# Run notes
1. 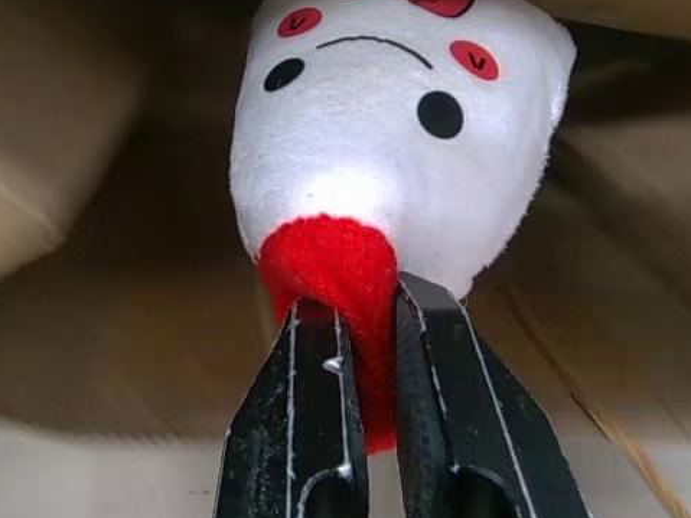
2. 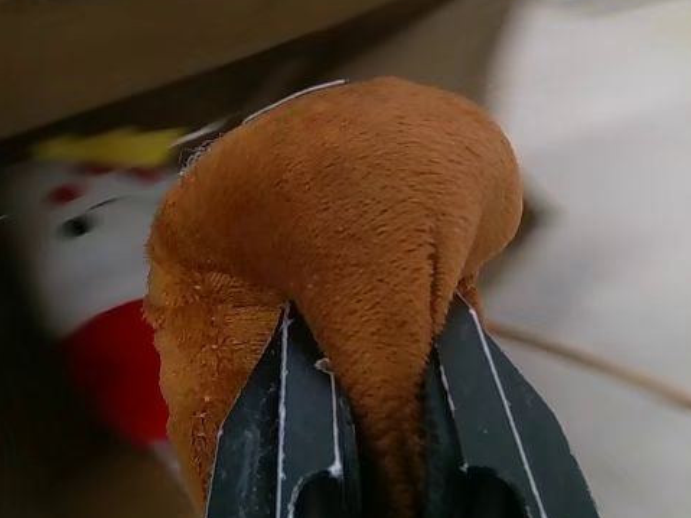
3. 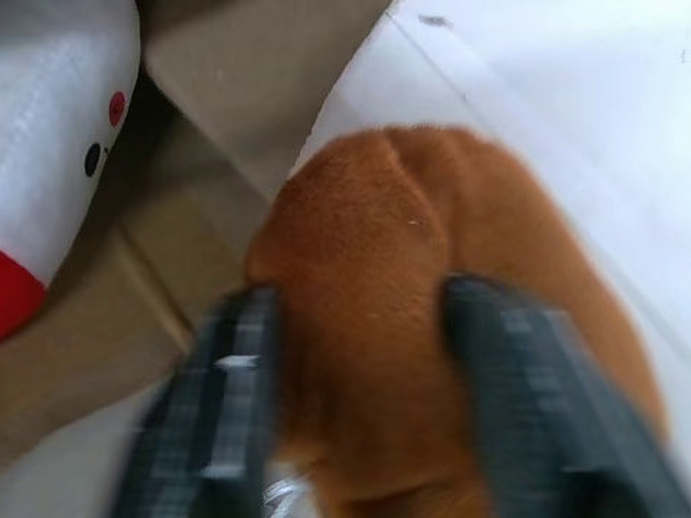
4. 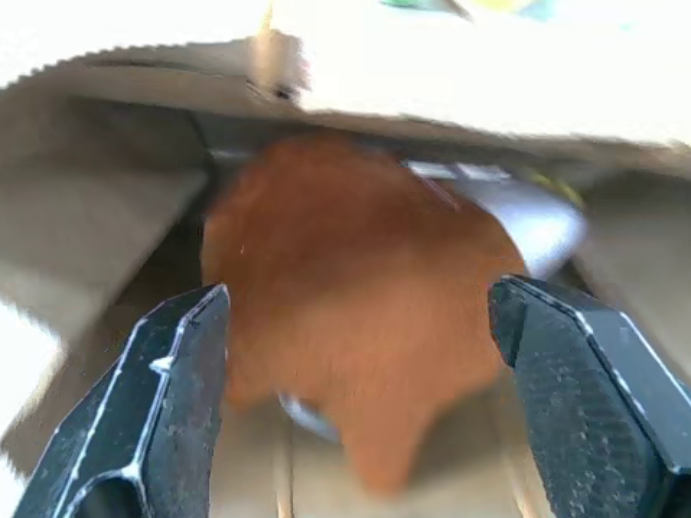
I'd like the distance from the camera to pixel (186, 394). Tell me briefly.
The camera sees pixel (186, 394) at a depth of 72 millimeters.
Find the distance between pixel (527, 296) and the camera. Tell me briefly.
The camera's distance to pixel (527, 296) comes out to 91 millimeters.
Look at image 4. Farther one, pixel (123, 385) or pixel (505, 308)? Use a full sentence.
In terms of distance to the camera, between pixel (123, 385) and pixel (505, 308) the larger belongs to pixel (505, 308).
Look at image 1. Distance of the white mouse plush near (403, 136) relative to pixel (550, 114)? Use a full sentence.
The segment joining pixel (550, 114) and the white mouse plush near (403, 136) has a length of 48 millimeters.
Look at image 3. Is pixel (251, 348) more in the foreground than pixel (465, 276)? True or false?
True
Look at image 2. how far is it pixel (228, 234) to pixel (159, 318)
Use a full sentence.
A straight line from pixel (228, 234) to pixel (159, 318) would be 33 millimeters long.
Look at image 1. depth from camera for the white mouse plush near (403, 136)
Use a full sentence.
The image puts the white mouse plush near (403, 136) at a depth of 100 millimeters.
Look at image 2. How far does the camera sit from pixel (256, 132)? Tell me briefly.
The camera is separated from pixel (256, 132) by 90 millimeters.
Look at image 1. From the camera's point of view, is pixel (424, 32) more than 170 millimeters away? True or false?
False
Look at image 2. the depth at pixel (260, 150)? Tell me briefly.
Along the camera's viewing axis, pixel (260, 150) is 87 millimeters out.
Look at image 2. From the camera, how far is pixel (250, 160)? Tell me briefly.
Pixel (250, 160) appears at a camera distance of 88 millimeters.
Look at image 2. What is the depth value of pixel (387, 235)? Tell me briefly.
The range from the camera to pixel (387, 235) is 72 millimeters.
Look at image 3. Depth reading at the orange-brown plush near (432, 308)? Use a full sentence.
The camera sees the orange-brown plush near (432, 308) at a depth of 96 millimeters.
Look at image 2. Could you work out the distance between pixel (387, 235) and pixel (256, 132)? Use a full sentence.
A straight line from pixel (387, 235) to pixel (256, 132) would be 32 millimeters long.
